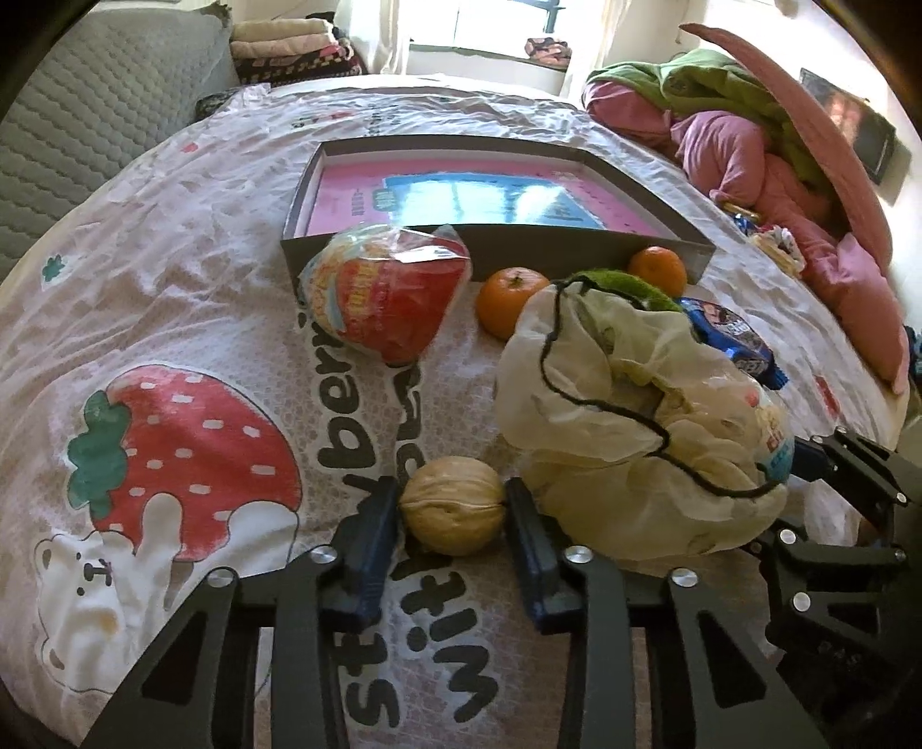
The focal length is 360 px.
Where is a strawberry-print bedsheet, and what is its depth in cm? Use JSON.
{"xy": [173, 276], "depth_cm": 17.0}
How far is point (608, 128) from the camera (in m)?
0.71
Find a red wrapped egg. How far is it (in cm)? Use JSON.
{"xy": [392, 299], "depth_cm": 11.8}
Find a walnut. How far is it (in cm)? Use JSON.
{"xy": [452, 506], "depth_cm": 10.0}
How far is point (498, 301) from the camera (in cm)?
15.4
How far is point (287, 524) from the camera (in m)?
0.10
